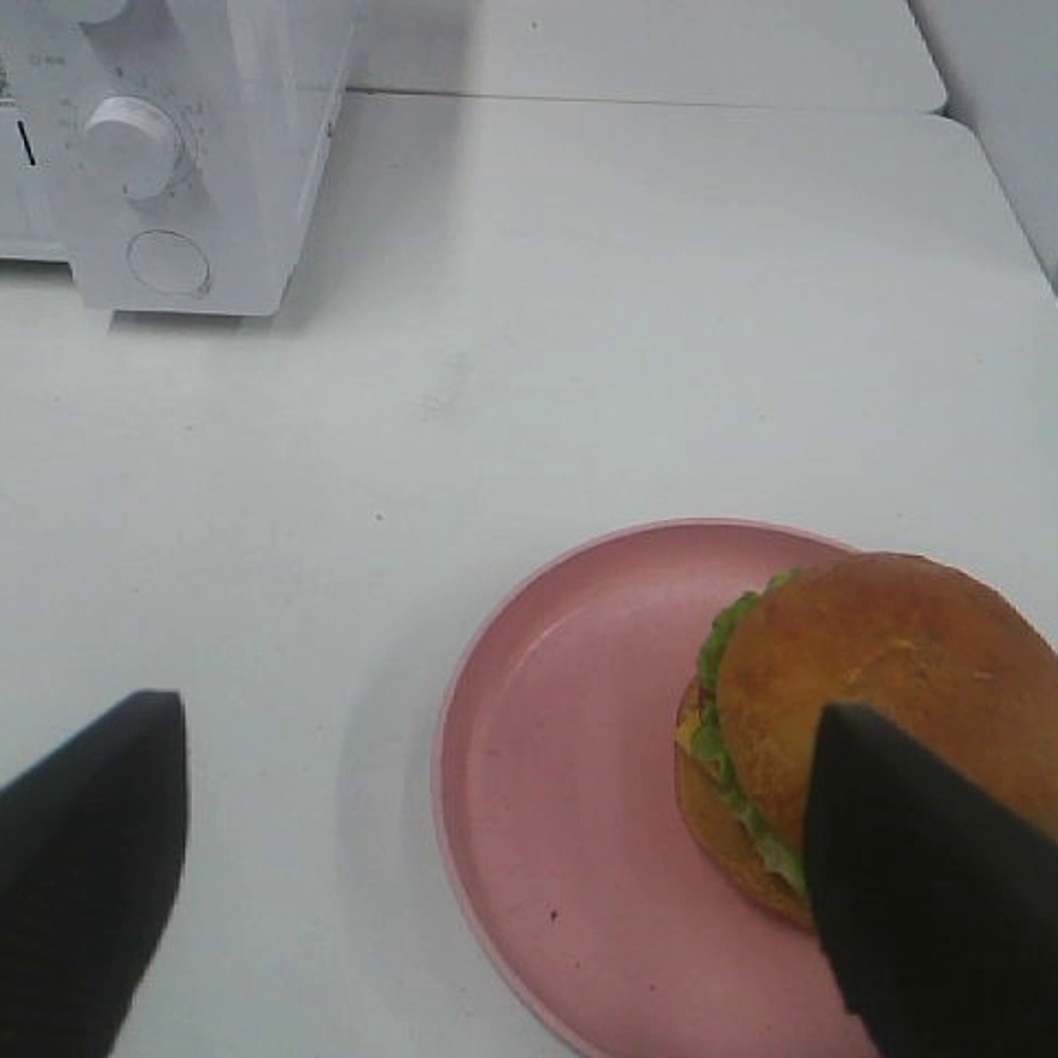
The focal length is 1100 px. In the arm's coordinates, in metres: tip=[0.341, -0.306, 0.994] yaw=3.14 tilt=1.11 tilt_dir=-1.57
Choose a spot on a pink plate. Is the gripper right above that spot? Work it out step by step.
Pink plate: pixel (554, 750)
Where the gripper would land: below the picture
Offset right in the picture: about 0.020 m
Offset up in the picture: about 0.137 m
Picture right, in the arm's axes = (cos(yaw), sin(yaw)) = (cos(3.14), sin(3.14)) = (-1.000, 0.002)
Picture up, in the arm's axes = (-sin(yaw), cos(yaw)) = (-0.002, -1.000)
Move = offset right * picture right + offset up * picture up = 0.020 * (-1.000, 0.002) + 0.137 * (-0.002, -1.000) = (-0.020, -0.137) m
Target = tip + move = (0.341, -0.306) + (-0.020, -0.137) = (0.321, -0.443) m
Length of the move = sqrt((-0.020)^2 + (-0.137)^2) = 0.138 m
Lined up (within 0.02 m)? 0.138 >= 0.02, so no
